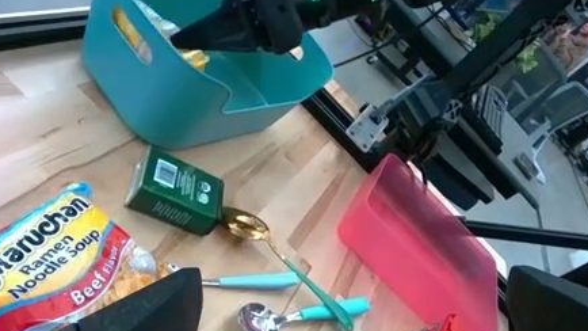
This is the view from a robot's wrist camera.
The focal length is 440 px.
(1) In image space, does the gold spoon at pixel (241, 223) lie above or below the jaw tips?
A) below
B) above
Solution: B
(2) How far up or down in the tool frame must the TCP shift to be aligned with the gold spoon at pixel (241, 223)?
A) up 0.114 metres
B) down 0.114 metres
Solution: B
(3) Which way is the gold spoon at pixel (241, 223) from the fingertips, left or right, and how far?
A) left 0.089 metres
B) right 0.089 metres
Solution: A
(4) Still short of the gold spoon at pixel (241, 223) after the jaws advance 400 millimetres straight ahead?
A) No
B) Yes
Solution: A
